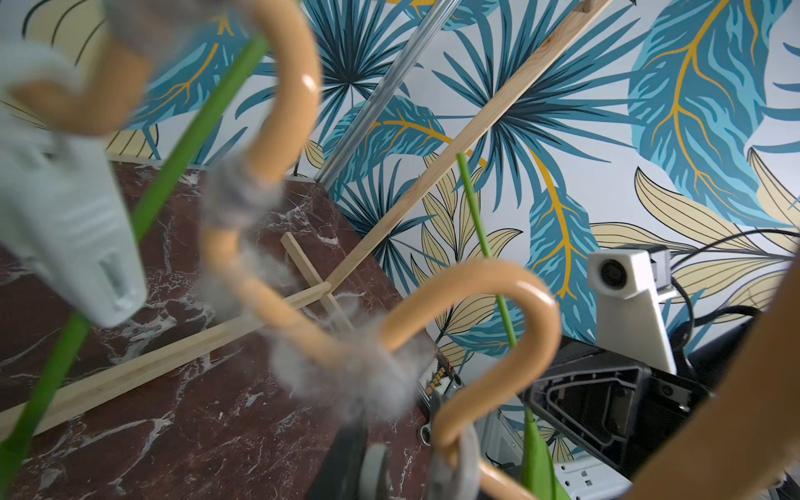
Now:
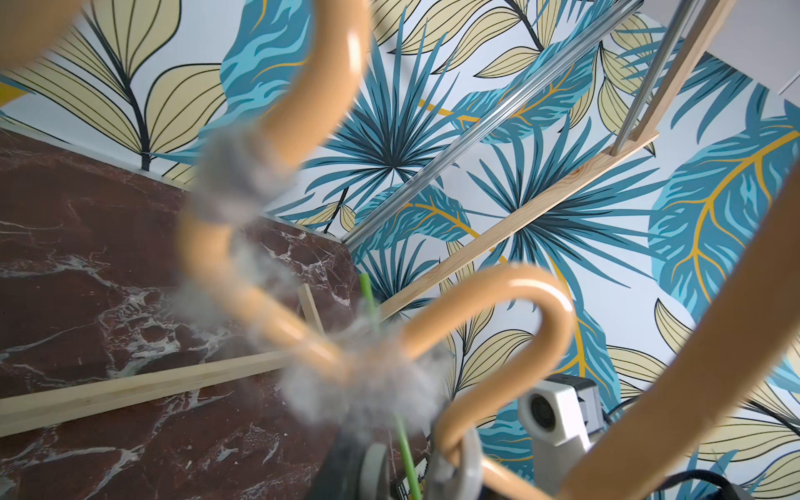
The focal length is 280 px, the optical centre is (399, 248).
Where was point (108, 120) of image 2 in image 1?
out of view
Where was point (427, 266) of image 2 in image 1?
[409, 185]
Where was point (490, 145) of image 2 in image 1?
[453, 32]
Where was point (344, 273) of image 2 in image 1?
[325, 212]
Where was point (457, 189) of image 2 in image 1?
[425, 94]
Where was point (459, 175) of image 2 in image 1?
[424, 76]
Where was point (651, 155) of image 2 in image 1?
[632, 4]
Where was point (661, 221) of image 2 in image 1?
[642, 82]
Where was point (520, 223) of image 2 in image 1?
[493, 117]
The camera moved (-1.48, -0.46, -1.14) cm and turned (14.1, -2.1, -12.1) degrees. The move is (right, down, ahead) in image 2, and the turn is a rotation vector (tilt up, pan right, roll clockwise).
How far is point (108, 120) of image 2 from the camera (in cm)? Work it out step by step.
In image 1: out of view, so can't triangulate
Depth by eye ≈ 39.7 cm
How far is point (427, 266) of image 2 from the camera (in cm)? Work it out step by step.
In image 1: (409, 185)
Lens distortion: small
With the camera's turn undone = (409, 185) rotated by (-14.1, 2.1, 12.1) degrees = (424, 259)
Disparity in y = 259 − 266 = -7 px, too small to triangulate
Depth by eye ≈ 80.6 cm
